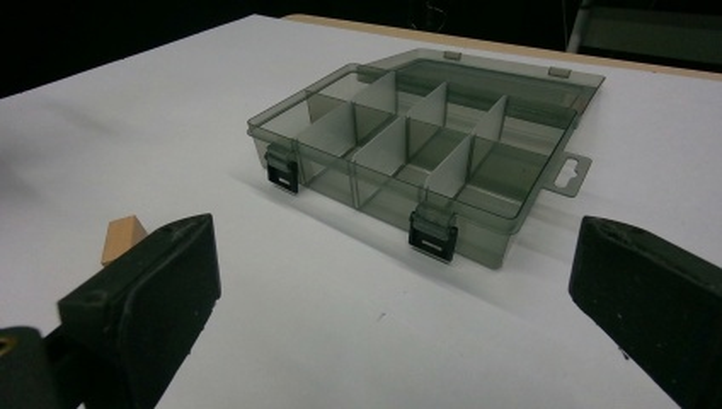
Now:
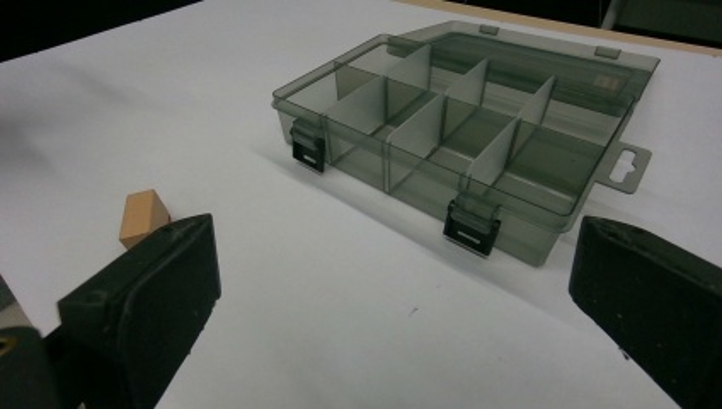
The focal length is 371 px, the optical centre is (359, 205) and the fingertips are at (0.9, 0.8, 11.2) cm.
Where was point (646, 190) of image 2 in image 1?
[590, 193]
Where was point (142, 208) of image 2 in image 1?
[124, 233]
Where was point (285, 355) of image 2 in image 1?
[265, 361]
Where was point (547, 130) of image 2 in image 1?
[498, 144]
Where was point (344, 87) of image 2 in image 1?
[316, 113]
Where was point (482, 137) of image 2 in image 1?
[443, 153]
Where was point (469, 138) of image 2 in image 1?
[432, 155]
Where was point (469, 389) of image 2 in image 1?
[433, 384]
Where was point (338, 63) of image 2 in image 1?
[309, 92]
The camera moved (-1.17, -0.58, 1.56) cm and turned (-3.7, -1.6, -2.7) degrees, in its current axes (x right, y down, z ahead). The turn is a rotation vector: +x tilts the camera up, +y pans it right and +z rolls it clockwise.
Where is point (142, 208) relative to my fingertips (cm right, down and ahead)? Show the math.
In image 1: (124, 233)
Lens distortion: small
Without the rotation = (124, 233) rotated by (3.7, 1.6, 2.7) degrees = (138, 198)
Disparity in y = 198 - 208 = -10 px
Pixels from centre = 198 - 205 = -7 px
Depth = (focal length × move down - pixels from centre × move ahead) / disparity = (371 × (-0.58) - (-7) × 1.56) / (-10) = (-215.18 - (-10.92)) / (-10) = -204.26 / (-10) = 20.4 cm
Right of the camera = (x - centre x) × depth / focal length = (142 - 359) × 20.4 / 371 = -11.9 cm
Down from the camera = (y - centre y) × depth / focal length = (208 - 205) × 20.4 / 371 = 0.2 cm
From the fingertips = (right, down, depth) - fingertips = (-11.9, 0.2, 20.4) - (0.9, 0.8, 11.2) = (-12.8, -0.6, 9.2) cm
Between the fingers? no
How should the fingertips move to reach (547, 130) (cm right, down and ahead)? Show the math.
In image 1: (498, 144)
Lens distortion: small
Without the rotation = (498, 144) rotated by (3.7, 1.6, 2.7) degrees = (515, 125)
Disparity in x = 515 - 547 = -32 px
Pixels from centre = 515 - 359 = 156 px
Depth = (focal length × move right - pixels from centre × move ahead) / disparity = (371 × (-1.17) - 156 × 1.56) / (-32) = (-434.07 - 243.36) / (-32) = -677.43 / (-32) = 21.2 cm
Right of the camera = (x - centre x) × depth / focal length = (547 - 359) × 21.2 / 371 = 10.7 cm
Down from the camera = (y - centre y) × depth / focal length = (130 - 205) × 21.2 / 371 = -4.3 cm
From the fingertips = (right, down, depth) - fingertips = (10.7, -4.3, 21.2) - (0.9, 0.8, 11.2) = (9.8, -5.1, 10.0) cm
Between the fingers? no
